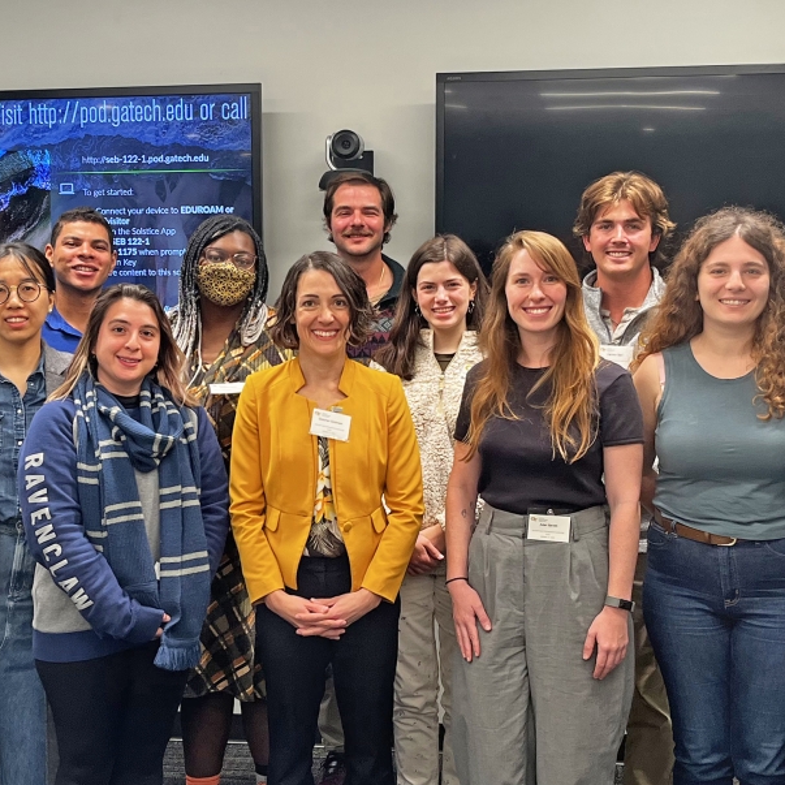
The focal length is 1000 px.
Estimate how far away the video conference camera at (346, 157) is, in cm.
346.5
